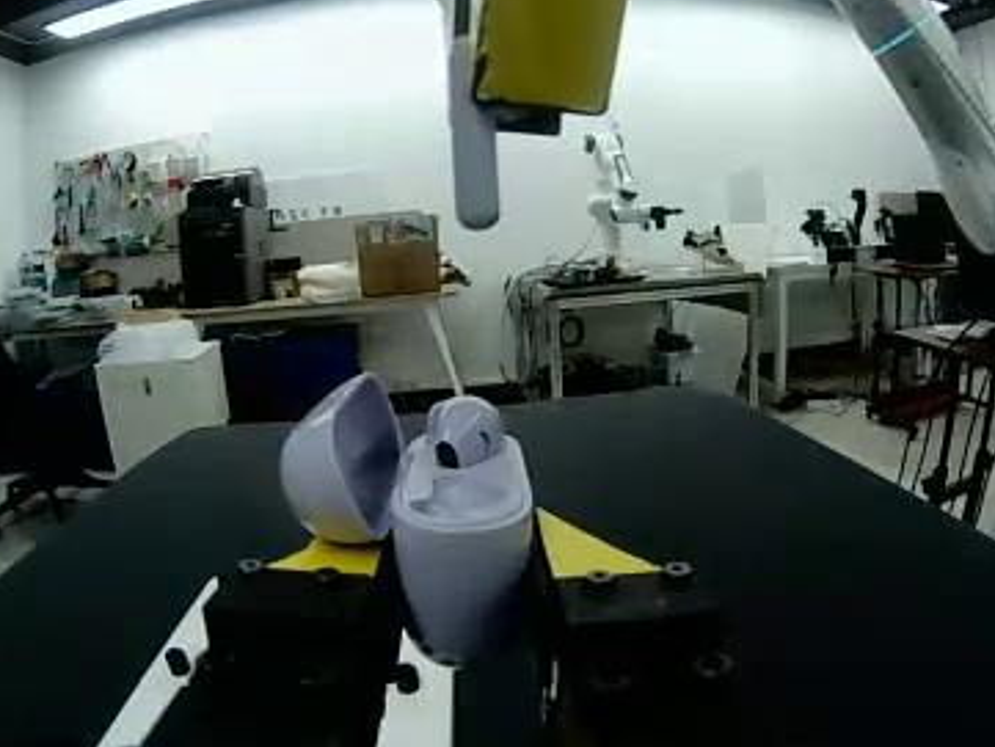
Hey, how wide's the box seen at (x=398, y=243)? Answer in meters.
0.335
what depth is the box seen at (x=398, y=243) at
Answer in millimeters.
2490
